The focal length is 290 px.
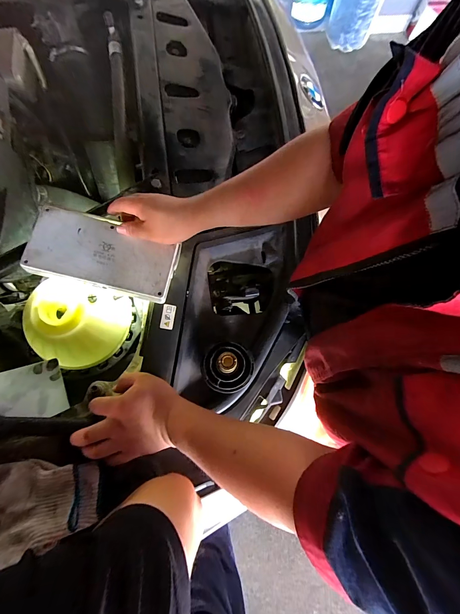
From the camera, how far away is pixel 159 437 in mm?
390

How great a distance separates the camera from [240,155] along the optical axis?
62.7 cm

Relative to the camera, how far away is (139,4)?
2.098ft

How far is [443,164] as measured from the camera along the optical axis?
0.644ft

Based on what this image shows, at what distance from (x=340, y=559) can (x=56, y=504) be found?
33.9 cm

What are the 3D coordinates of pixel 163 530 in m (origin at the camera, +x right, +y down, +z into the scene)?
(-0.053, 0.178, 0.229)

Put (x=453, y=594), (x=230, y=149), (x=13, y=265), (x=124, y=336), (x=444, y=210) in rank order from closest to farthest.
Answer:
1. (x=453, y=594)
2. (x=444, y=210)
3. (x=13, y=265)
4. (x=124, y=336)
5. (x=230, y=149)

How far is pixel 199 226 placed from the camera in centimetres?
42.6

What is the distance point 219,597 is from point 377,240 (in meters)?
0.79

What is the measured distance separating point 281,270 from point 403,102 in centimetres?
34.2

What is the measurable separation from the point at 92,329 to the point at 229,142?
463mm

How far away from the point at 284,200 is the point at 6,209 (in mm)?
505

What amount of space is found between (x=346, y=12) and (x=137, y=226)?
6.902 ft

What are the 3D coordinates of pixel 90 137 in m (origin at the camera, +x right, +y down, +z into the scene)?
(-0.335, -0.408, 0.689)

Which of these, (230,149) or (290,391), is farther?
(230,149)

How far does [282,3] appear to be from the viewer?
6.101 ft

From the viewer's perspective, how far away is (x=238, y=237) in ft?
1.74

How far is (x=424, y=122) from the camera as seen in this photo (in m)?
0.21

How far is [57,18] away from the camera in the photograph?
24.02 inches

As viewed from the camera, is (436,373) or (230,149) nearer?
(436,373)

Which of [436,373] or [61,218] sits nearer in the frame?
[436,373]

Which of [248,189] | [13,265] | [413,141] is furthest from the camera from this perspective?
[13,265]

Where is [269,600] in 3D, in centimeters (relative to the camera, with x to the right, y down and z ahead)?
(15.4, 114.7, 112.2)
